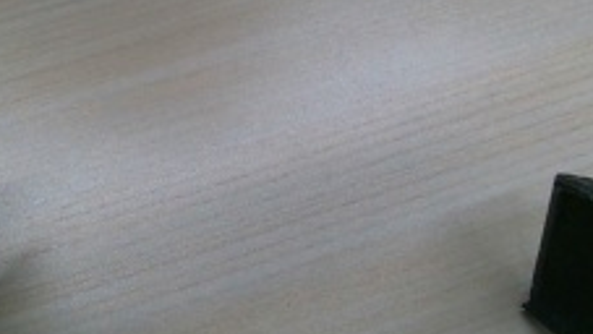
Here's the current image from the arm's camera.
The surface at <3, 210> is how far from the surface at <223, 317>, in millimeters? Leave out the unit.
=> 46
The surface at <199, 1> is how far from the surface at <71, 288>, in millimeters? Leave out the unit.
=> 70
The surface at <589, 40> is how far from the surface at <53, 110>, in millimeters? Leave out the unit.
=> 118
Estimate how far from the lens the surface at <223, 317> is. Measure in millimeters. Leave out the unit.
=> 99
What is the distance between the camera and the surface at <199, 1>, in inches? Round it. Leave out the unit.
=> 5
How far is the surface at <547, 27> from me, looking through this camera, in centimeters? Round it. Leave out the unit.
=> 14
